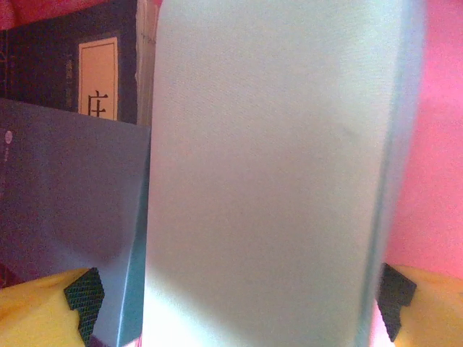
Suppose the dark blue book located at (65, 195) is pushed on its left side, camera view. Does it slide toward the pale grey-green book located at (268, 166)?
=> yes
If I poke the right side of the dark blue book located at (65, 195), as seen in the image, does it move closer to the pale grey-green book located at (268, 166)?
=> no
